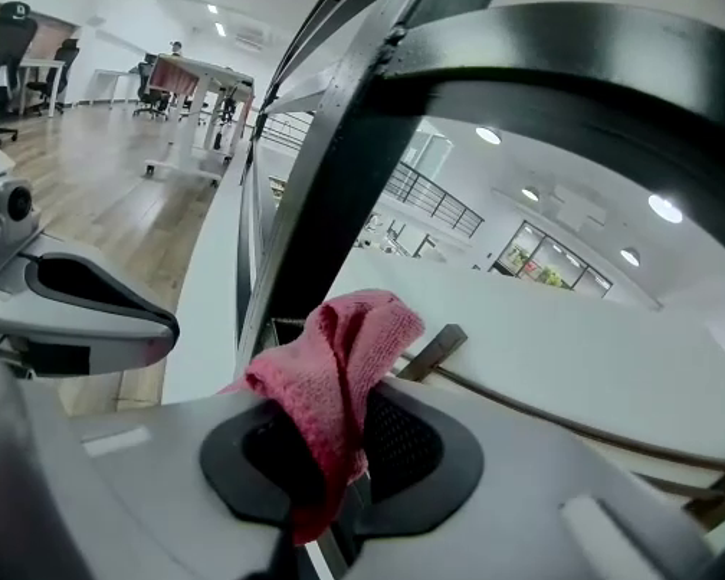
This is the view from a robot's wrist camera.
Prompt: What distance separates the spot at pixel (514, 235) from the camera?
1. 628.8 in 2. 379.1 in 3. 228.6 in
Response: 3. 228.6 in

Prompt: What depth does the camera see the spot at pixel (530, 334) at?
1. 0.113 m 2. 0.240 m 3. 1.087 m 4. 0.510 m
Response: 3. 1.087 m

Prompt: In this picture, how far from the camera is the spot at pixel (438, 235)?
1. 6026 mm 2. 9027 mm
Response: 1. 6026 mm

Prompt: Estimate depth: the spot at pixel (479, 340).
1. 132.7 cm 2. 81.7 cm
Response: 1. 132.7 cm

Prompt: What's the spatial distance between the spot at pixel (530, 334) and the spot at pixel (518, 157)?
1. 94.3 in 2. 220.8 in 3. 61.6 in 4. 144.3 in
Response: 2. 220.8 in

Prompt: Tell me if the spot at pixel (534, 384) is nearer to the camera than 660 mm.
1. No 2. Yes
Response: 1. No

